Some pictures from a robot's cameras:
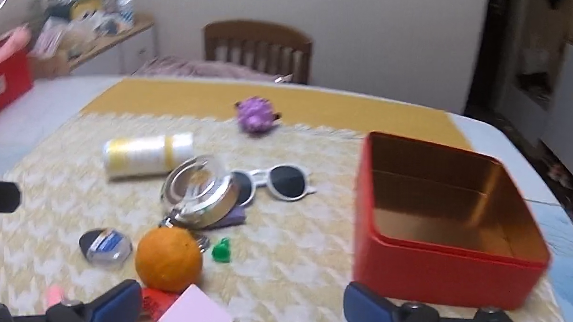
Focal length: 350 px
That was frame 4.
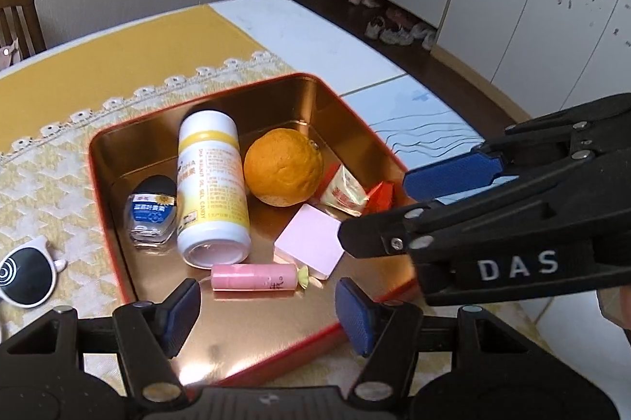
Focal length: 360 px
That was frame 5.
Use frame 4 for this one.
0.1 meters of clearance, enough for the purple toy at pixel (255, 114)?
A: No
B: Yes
B
